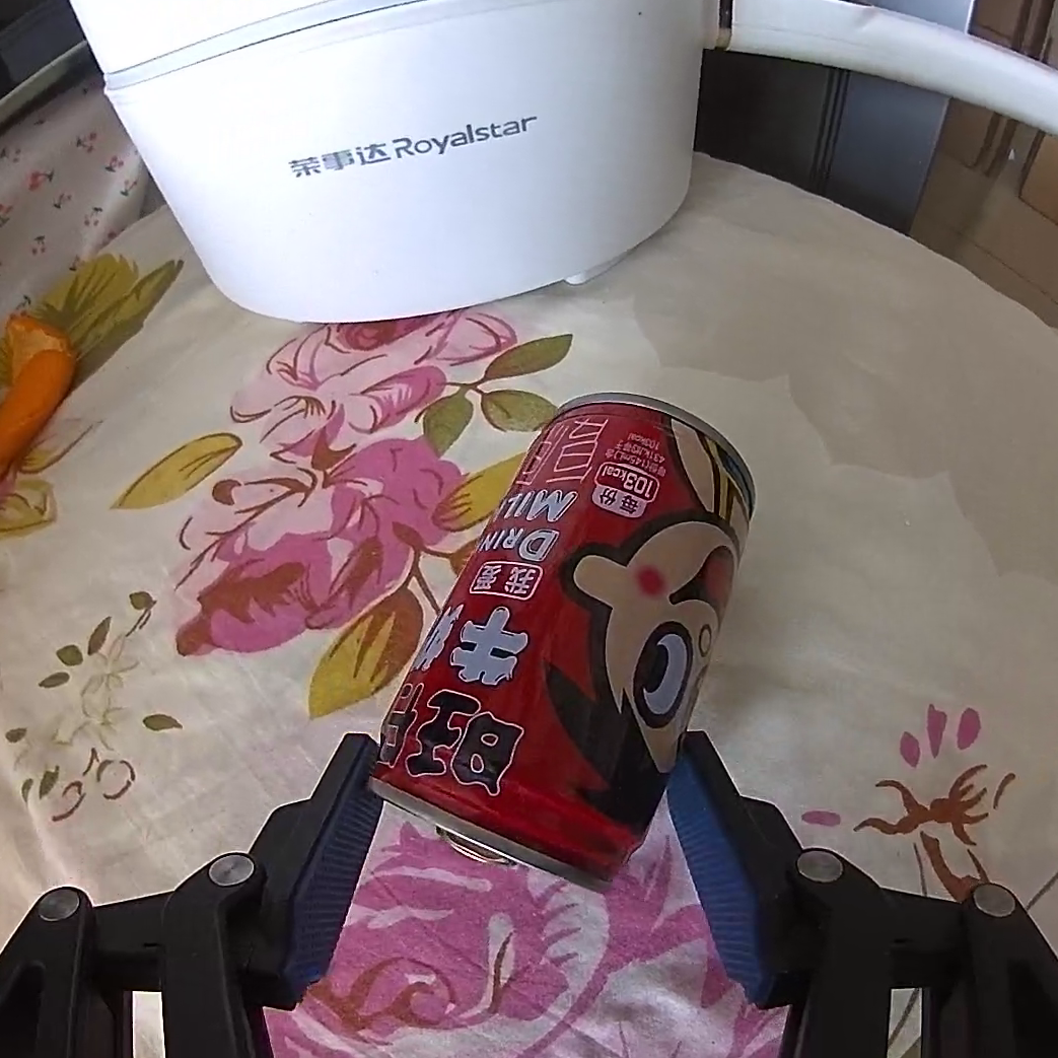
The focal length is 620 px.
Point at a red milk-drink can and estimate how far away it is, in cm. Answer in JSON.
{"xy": [539, 716], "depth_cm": 9.1}
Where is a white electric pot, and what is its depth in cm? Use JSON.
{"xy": [381, 112], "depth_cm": 11.8}
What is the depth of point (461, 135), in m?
0.13
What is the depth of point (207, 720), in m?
0.15
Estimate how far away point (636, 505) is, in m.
0.11
